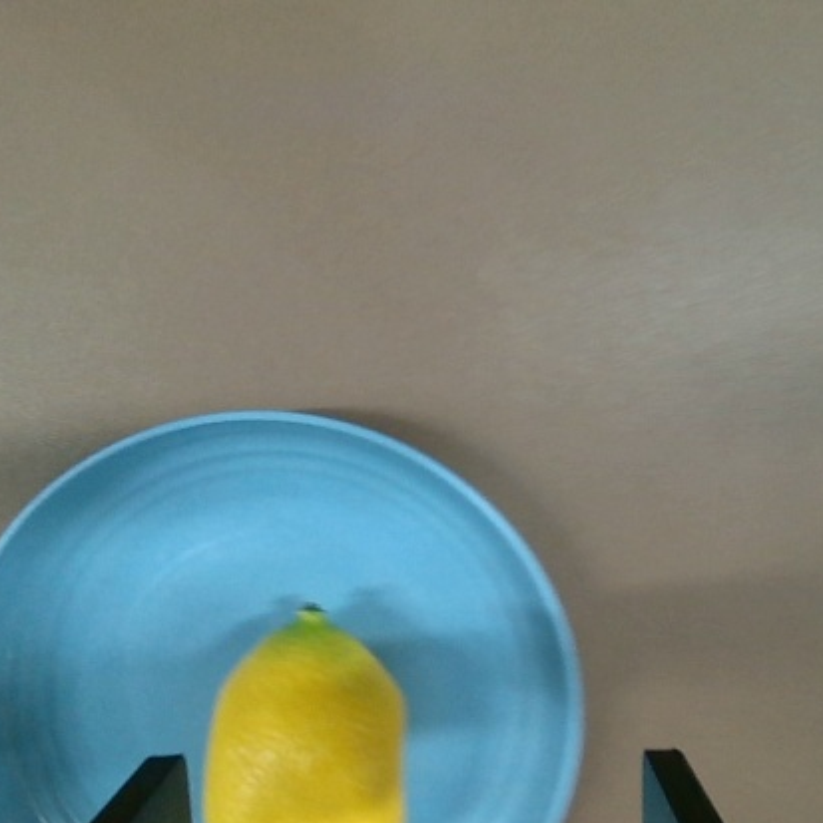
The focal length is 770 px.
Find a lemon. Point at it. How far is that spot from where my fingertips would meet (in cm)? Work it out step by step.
Where the fingertips would meet: pixel (417, 762), depth ≈ 16.4 cm
Lemon: pixel (305, 768), depth ≈ 20.8 cm
Ahead = object depth − fingertip depth = 20.8 − 16.4 = 4.4 cm
Right of the fingertips ≈ -3.3 cm
Down from the fingertips ≈ 1.8 cm
Straight-line distance = √(ahead² + right² + down²) = √(4.4² + (-3.3)² + 1.8²) = 5.8 cm
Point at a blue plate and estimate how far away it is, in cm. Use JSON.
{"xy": [86, 598], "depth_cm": 24.8}
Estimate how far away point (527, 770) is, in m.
0.254
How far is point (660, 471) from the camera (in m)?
0.263
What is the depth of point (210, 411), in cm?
25.5
